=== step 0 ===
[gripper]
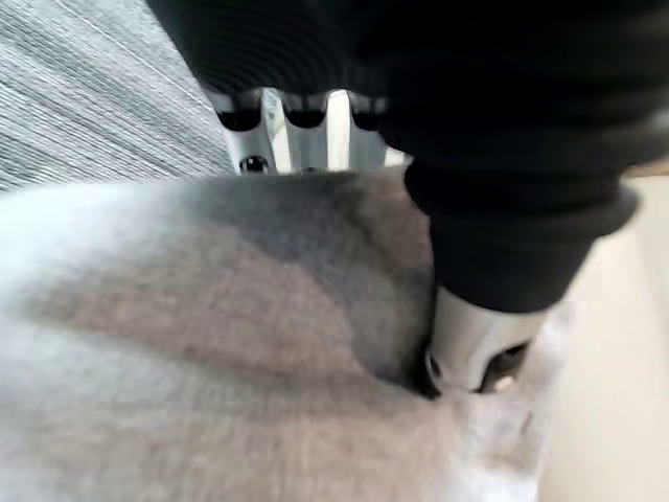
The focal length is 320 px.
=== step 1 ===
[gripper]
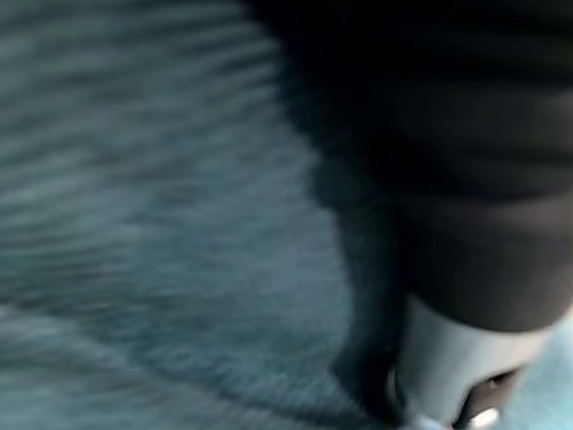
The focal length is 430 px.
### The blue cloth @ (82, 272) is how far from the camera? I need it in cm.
7.9 cm.

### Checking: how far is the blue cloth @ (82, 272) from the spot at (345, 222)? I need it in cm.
4.9 cm.

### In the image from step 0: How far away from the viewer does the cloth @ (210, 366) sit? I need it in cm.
8.1 cm.

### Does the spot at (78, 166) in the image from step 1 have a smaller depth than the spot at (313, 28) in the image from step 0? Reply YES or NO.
NO.

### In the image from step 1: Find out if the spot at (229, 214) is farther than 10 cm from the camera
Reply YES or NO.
NO.

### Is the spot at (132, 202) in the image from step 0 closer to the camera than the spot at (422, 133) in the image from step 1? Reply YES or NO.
NO.

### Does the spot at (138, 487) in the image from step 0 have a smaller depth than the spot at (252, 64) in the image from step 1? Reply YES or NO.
YES.

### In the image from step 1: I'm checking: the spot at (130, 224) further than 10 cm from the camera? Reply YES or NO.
NO.

